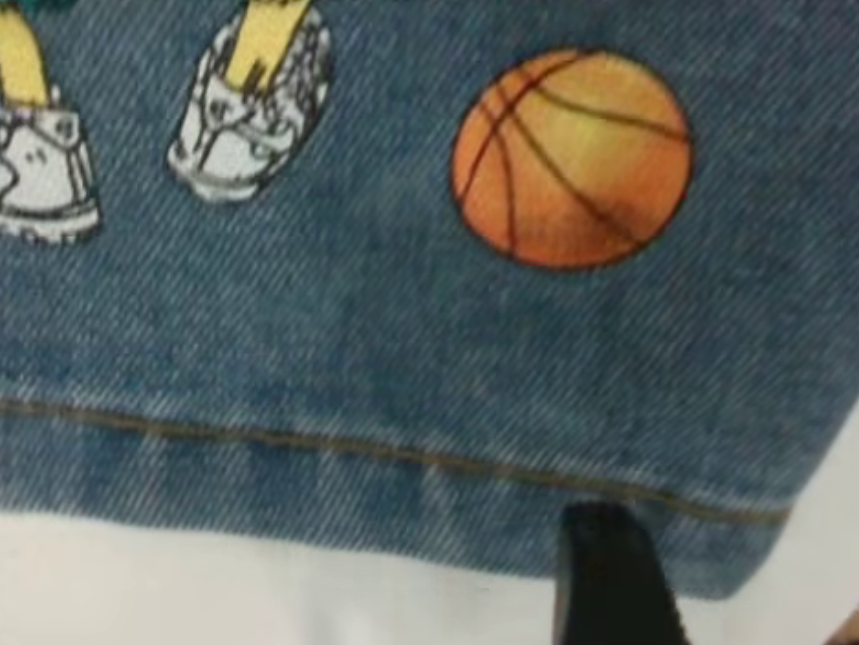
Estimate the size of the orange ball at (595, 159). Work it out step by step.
True size ≈ 2.9 cm
Edges: (453, 159), (691, 159)
Size in pixels = 691 − 453 = 238 px
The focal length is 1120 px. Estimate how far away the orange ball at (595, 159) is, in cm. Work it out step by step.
Distance from the camera = focal length × true size ÷ size in pixels = 1120 × 2.9 ÷ 238 = 13.6 cm
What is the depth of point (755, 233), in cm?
14.0
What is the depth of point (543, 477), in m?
0.152
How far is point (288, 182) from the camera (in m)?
0.136
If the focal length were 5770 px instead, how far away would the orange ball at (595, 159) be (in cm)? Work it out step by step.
Distance from the camera = focal length × true size ÷ size in pixels = 5770 × 2.9 ÷ 238 = 70.3 cm
